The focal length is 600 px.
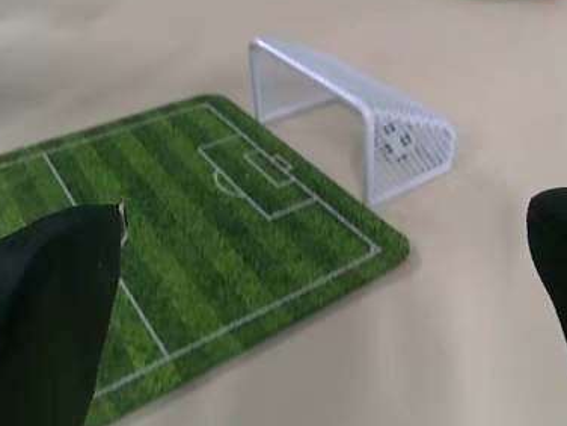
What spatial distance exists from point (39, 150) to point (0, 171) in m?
0.026

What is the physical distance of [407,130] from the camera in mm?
293

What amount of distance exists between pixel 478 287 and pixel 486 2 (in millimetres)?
386

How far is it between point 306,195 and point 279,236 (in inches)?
1.39

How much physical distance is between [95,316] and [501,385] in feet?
0.572

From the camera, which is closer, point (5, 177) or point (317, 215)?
point (317, 215)

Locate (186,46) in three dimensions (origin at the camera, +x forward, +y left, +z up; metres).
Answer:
(0.477, 0.078, 0.134)

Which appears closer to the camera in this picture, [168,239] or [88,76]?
[168,239]

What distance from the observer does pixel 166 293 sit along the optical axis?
26.2cm

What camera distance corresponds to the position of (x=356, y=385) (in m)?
0.223

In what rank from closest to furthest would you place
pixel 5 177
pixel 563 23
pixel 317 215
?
pixel 317 215
pixel 5 177
pixel 563 23

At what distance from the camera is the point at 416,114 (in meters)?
0.298

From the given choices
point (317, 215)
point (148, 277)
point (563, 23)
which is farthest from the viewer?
point (563, 23)

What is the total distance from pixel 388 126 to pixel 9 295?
232mm

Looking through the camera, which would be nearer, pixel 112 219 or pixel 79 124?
pixel 112 219

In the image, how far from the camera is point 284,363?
0.232m

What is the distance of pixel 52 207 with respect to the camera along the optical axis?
311 millimetres

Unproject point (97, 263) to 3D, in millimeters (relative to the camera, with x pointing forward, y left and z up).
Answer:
(92, 28, -8)

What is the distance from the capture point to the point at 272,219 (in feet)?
0.986

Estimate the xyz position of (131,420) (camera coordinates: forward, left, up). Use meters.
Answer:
(0.215, 0.053, -0.072)

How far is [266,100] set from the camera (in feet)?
1.306

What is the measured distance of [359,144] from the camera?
0.357 m

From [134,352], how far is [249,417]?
54 mm
